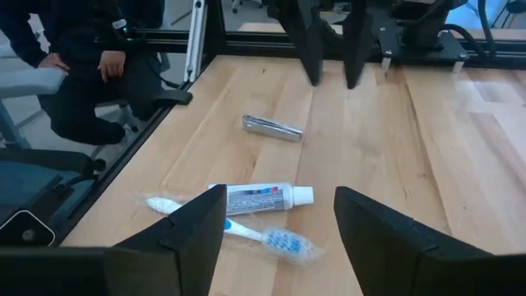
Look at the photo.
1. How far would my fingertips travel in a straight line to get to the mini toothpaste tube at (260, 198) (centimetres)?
13.9 centimetres
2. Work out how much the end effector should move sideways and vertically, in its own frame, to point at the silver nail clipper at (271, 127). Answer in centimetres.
right by 0.2 centimetres; down by 3.4 centimetres
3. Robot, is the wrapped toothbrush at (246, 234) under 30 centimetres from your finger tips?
yes
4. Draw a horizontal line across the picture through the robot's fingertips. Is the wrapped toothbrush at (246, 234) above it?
no
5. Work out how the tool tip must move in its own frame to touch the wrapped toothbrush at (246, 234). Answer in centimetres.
left by 2.2 centimetres; down by 9.4 centimetres; forward by 9.4 centimetres
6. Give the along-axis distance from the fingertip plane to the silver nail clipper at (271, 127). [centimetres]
21.9 centimetres
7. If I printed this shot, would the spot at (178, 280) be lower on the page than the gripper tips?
yes
